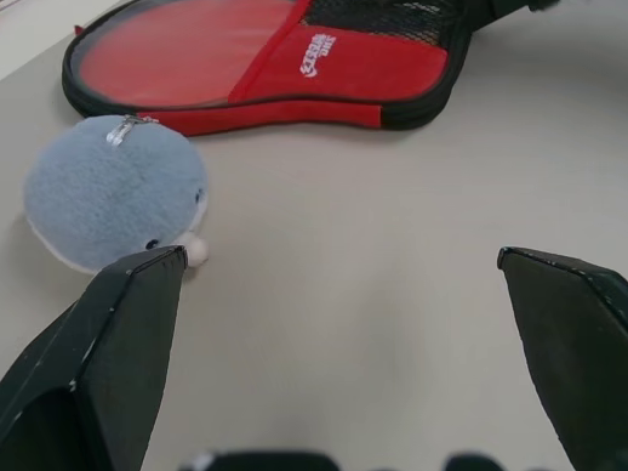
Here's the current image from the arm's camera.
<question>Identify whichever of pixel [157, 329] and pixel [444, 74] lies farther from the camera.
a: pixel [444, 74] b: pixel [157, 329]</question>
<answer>a</answer>
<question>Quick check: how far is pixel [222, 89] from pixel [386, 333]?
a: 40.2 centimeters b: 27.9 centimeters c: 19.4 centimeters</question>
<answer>c</answer>
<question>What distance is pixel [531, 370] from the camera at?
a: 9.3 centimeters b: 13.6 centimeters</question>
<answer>a</answer>
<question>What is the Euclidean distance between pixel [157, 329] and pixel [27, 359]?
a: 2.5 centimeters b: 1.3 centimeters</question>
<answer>a</answer>
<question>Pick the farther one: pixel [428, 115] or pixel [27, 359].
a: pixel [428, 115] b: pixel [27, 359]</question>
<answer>a</answer>
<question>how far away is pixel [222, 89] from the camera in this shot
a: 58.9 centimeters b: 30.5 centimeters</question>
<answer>b</answer>
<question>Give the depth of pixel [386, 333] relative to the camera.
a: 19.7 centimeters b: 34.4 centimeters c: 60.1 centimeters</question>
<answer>a</answer>
